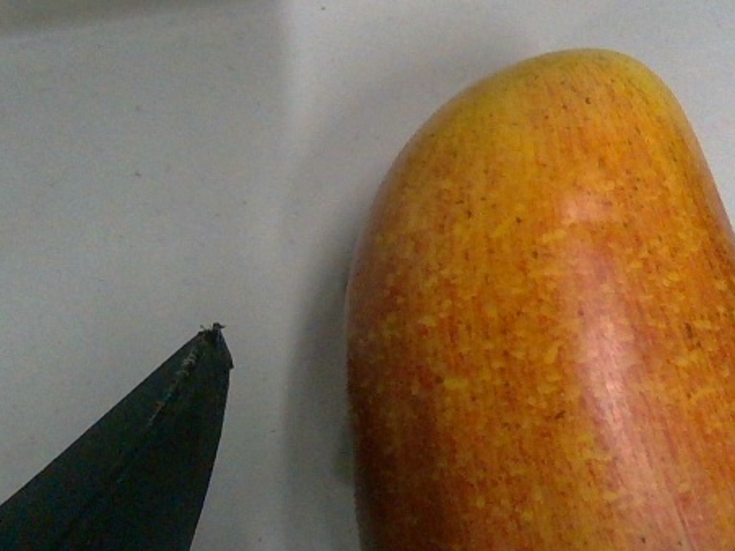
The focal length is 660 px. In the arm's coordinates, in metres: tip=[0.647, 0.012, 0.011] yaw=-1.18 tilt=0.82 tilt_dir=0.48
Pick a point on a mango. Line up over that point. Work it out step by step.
Mango: at (581, 343)
Going straight down, the gripper lands at: (492, 356)
Error right in the image ~ 0.010 m
Error up in the image ~ -0.002 m
Image right, in the arm's axes = (cos(yaw), sin(yaw)) = (cos(-1.18), sin(-1.18)) = (0.381, -0.925)
Image up, in the arm's axes = (-sin(yaw), cos(yaw)) = (0.925, 0.381)
Move = error right * image right + error up * image up = 0.010 * (0.381, -0.925) + (-0.002) * (0.925, 0.381) = (0.002, -0.010) m
Target = tip + move = (0.647, 0.012) + (0.002, -0.010) = (0.649, 0.002) m
Distance to move = sqrt(0.002**2 + (-0.010)**2) = 0.010 m
Lined up already (within 0.02 m)? 0.010 < 0.02, so yes
